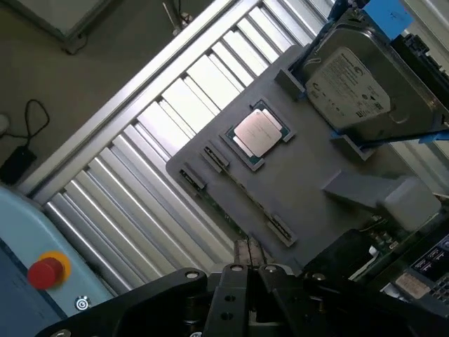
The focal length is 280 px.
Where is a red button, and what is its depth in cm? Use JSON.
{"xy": [45, 272], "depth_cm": 27.2}
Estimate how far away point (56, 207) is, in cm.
33.1
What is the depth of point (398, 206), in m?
0.179
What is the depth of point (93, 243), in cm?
33.2
